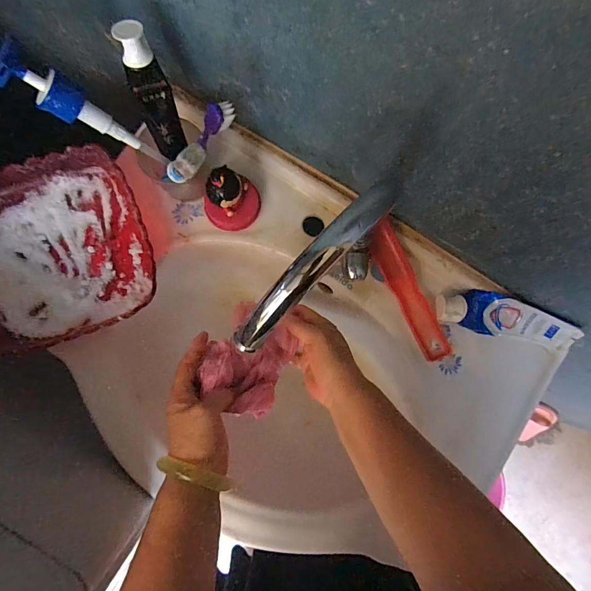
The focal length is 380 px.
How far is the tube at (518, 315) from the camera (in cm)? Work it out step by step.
Endpoints: (436, 303), (583, 332)
True size ≈ 17.4 cm
Apparent size = sqrt((583 - 436)^2 + (332 - 303)^2) = 150 px
Distance from the camera = focal length * true size / apparent size = 380 * 17.4 / 150 = 44.1 cm
